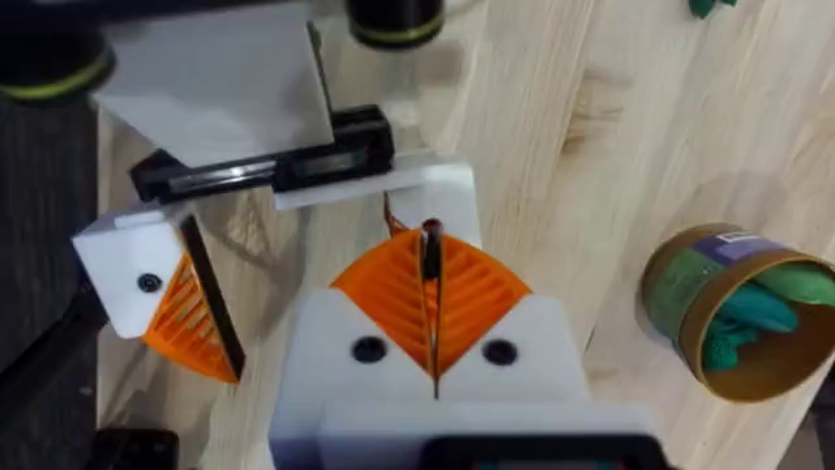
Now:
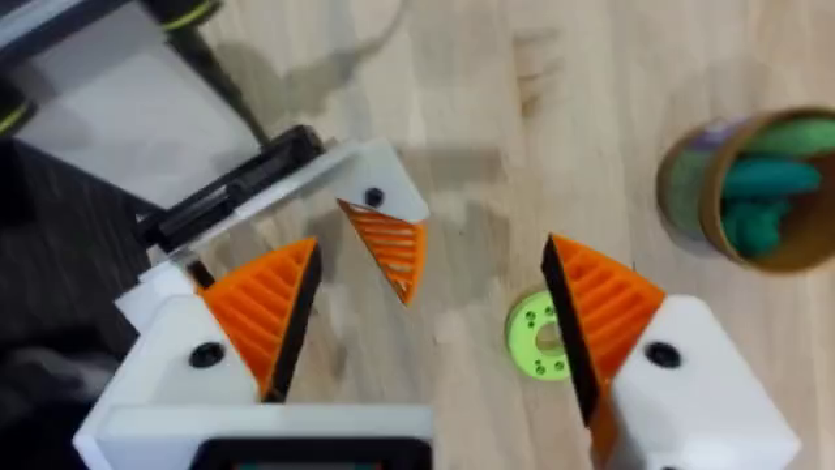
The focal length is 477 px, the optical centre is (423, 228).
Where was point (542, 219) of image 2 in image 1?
[535, 258]
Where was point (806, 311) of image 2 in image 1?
[711, 413]
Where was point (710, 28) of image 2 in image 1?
[761, 138]
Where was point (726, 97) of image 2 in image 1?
[742, 207]
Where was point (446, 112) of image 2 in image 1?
[490, 117]
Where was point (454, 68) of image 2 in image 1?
[518, 74]
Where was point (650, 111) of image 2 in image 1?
[674, 194]
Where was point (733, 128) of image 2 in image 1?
[749, 250]
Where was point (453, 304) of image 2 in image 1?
hidden
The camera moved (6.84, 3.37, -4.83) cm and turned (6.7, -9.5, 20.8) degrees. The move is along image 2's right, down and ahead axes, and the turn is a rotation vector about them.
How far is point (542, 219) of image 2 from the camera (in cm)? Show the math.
In image 1: (535, 258)
Lens distortion: small
With the camera's turn undone = (535, 258) rotated by (-6.7, 9.5, -20.8) degrees = (637, 257)
Shift in x = 637 - 542 = 95 px
Pixels from centre = 637 - 423 = 214 px
Depth = (focal length * move right - pixels from centre * move ahead) / shift = (477 * 6.84 - 214 * (-4.83)) / 95 = (3262.68 - (-1033.62)) / 95 = 4296.3 / 95 = 45.2 cm
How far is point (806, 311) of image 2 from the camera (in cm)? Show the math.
In image 1: (711, 413)
Lens distortion: small
With the camera's turn undone = (711, 413) rotated by (-6.7, 9.5, -20.8) degrees = (918, 356)
Shift in x = 918 - 806 = 112 px
Pixels from centre = 918 - 423 = 495 px
Depth = (focal length * move right - pixels from centre * move ahead) / shift = (477 * 6.84 - 495 * (-4.83)) / 112 = (3262.68 - (-2390.85)) / 112 = 5653.53 / 112 = 50.5 cm
